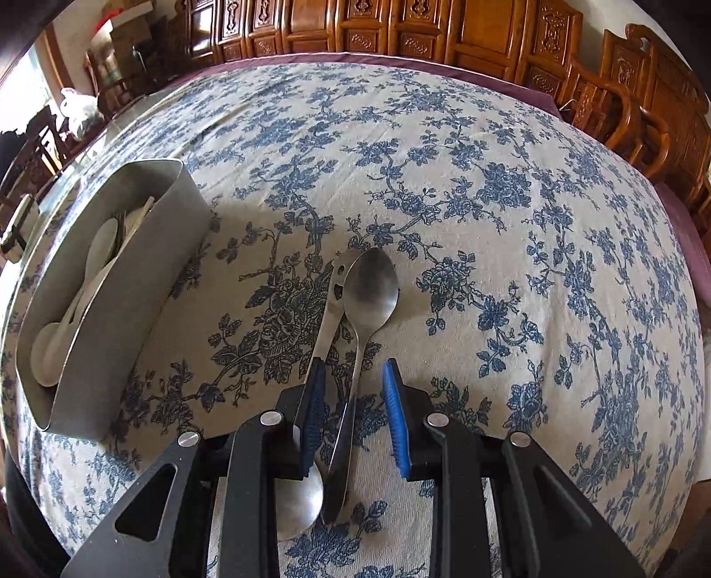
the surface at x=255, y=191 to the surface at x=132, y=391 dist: 17 cm.
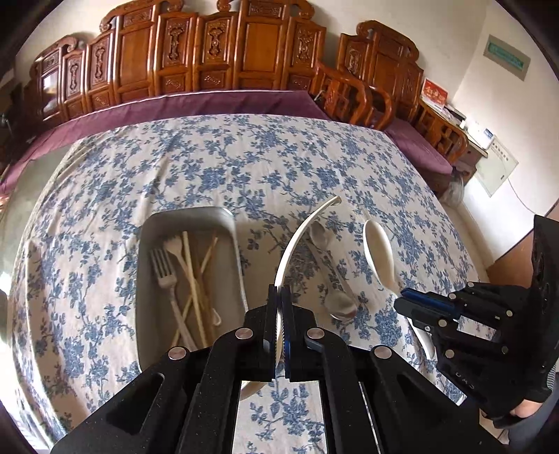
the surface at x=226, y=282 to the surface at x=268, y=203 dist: 15 cm.
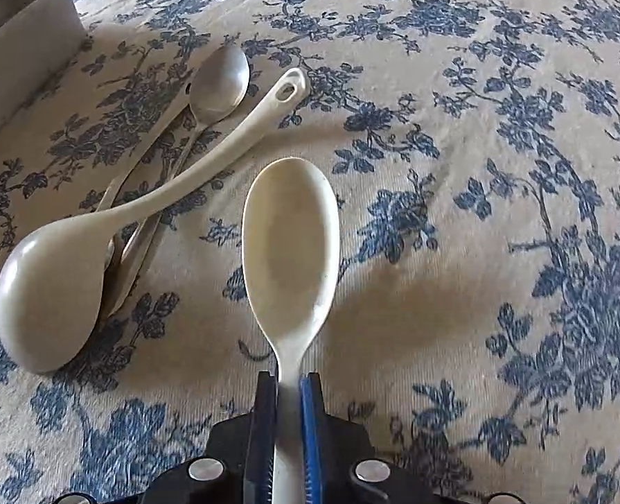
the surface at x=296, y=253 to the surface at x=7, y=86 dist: 21 cm.
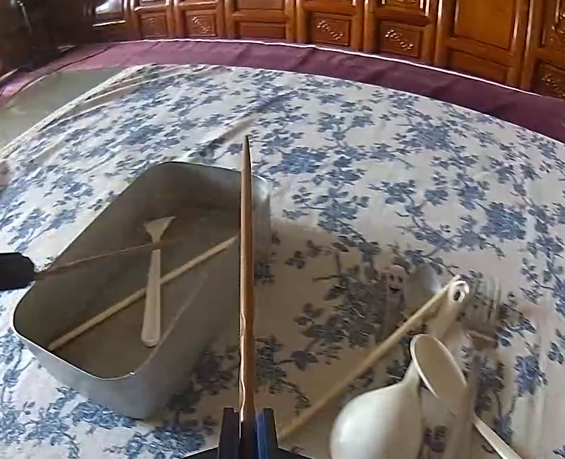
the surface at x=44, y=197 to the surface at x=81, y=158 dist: 8 cm.
